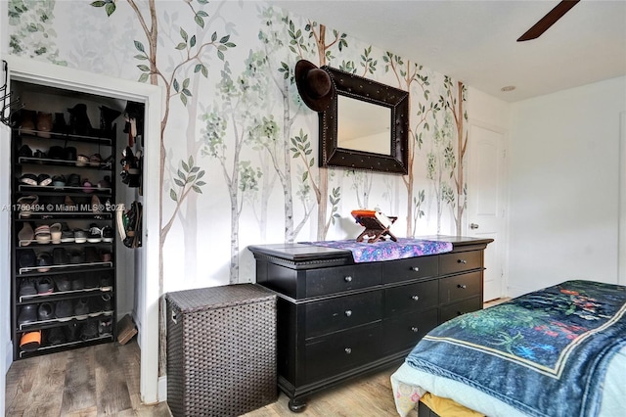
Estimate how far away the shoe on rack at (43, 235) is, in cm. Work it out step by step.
Edge pixels: (42, 224), (42, 244)
Physical size ≈ 15.7 cm
Size in pixels = 244 - 224 = 20 px
Focal length ≈ 330 px
Distance = focal length × physical size / size in pixels = 330 × 15.7 / 20 = 259.1 cm
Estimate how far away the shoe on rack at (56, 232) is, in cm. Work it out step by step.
Edge pixels: (55, 222), (56, 244)
Physical size ≈ 17.6 cm
Size in pixels = √((56 - 55)² + (244 - 222)²) = 22 px
Distance = focal length × physical size / size in pixels = 330 × 17.6 / 22 = 264.0 cm
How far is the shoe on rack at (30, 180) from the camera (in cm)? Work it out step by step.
Edge pixels: (19, 178), (38, 181)
Physical size ≈ 15.0 cm
Size in pixels = √((38 - 19)² + (181 - 178)²) = 19 px
Distance = focal length × physical size / size in pixels = 330 × 15.0 / 19 = 260.5 cm
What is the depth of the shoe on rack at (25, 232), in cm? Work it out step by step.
Edge pixels: (26, 222), (26, 246)
Physical size ≈ 19.3 cm
Size in pixels = 246 - 222 = 24 px
Distance = focal length × physical size / size in pixels = 330 × 19.3 / 24 = 265.4 cm
